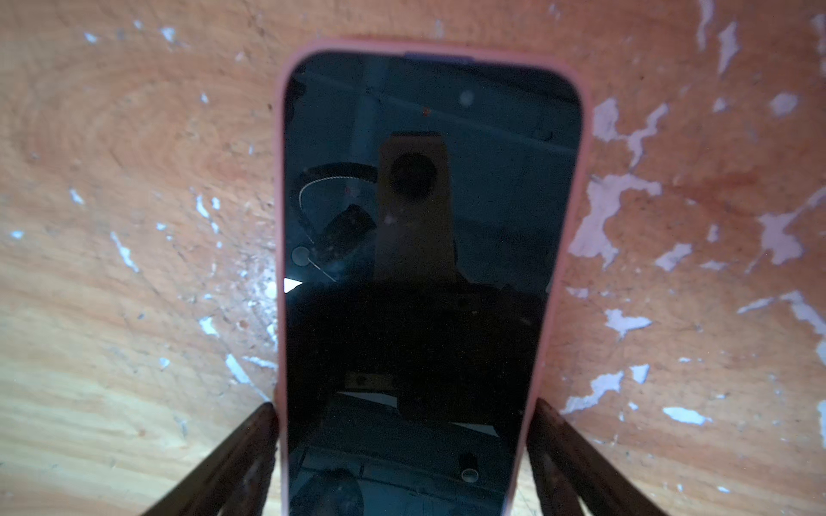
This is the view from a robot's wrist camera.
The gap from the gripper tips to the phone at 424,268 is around five centimetres.
